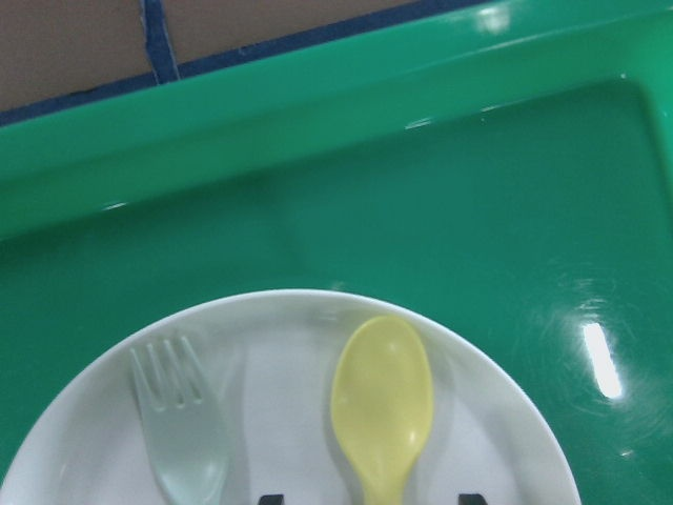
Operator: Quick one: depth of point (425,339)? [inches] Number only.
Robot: 6.4
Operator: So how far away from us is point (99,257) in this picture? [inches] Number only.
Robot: 6.5
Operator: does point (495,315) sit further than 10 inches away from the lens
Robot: nope
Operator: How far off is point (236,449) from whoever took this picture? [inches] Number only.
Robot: 6.5
